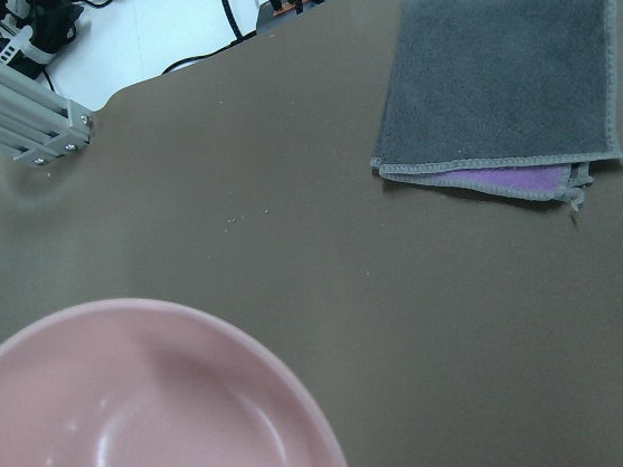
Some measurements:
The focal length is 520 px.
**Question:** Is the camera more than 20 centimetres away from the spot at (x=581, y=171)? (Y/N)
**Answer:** Y

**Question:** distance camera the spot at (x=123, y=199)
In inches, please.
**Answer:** Estimated at 16 inches.

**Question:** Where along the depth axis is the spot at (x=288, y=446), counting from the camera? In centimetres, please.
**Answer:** It's roughly 18 centimetres from the lens.

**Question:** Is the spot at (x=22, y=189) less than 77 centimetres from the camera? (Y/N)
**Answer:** Y

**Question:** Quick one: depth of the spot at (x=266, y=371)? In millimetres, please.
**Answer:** It's 183 millimetres away.

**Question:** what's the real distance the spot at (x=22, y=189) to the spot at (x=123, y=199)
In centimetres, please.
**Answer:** The distance is about 11 centimetres.

